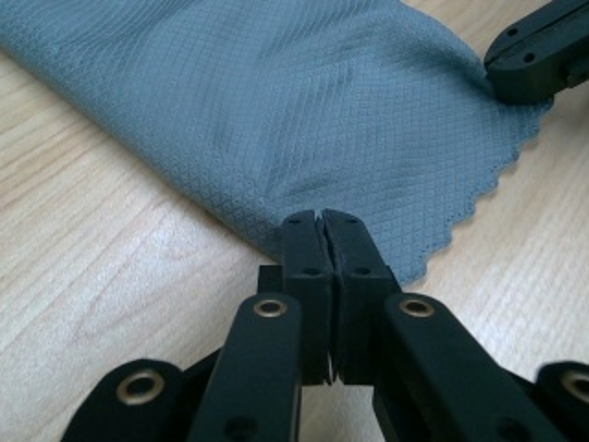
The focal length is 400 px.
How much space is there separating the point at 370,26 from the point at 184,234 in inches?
4.07

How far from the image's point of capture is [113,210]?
4.61 inches

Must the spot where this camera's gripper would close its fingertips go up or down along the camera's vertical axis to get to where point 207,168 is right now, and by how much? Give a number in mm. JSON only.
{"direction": "up", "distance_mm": 21}

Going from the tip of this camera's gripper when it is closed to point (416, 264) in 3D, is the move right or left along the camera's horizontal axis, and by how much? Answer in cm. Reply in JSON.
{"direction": "right", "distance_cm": 2.5}

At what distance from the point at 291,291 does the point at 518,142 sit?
102 mm

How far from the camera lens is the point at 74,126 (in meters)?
0.129

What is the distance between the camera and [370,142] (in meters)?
0.121

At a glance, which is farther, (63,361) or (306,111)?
(306,111)

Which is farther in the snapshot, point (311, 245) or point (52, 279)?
point (52, 279)

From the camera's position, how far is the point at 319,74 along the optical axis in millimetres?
138

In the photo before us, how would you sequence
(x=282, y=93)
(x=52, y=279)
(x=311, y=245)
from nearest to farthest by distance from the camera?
1. (x=311, y=245)
2. (x=52, y=279)
3. (x=282, y=93)

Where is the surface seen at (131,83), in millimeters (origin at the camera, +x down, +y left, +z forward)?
(-42, 49, 119)

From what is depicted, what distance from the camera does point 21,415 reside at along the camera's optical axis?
0.302ft

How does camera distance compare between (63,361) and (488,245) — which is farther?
(488,245)

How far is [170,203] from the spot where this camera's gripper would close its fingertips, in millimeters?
45

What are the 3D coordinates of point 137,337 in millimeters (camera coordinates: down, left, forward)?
(30, 41, 102)

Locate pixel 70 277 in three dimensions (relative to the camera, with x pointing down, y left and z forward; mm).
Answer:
(15, 62, 107)

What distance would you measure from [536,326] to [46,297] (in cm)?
13.4

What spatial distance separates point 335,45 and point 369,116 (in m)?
0.038

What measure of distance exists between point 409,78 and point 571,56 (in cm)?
4.7

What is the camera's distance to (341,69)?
0.140 metres

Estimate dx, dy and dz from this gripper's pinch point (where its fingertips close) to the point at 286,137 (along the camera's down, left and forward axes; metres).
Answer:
(-0.033, 0.008, 0.005)

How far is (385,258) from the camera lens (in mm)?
99

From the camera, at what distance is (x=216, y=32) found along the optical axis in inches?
5.46

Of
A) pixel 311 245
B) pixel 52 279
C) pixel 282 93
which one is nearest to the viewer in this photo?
pixel 311 245

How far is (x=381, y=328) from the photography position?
0.231ft
